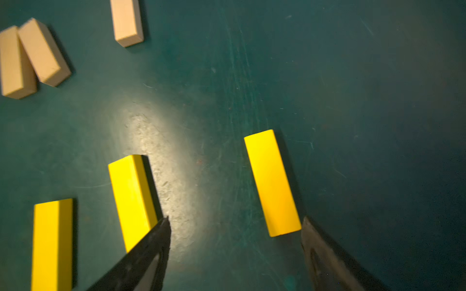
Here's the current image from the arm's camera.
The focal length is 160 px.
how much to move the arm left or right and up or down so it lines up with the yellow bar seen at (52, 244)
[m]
left by 0.193, down by 0.083
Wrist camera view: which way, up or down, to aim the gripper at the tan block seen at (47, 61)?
up
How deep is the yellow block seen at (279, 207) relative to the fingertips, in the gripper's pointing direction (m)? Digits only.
0.049
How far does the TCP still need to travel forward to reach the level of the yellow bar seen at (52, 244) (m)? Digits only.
0.046
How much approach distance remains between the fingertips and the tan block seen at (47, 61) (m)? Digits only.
0.163
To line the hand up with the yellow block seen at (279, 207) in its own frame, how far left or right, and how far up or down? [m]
right by 0.043, down by 0.034
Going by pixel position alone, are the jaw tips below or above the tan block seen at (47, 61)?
below
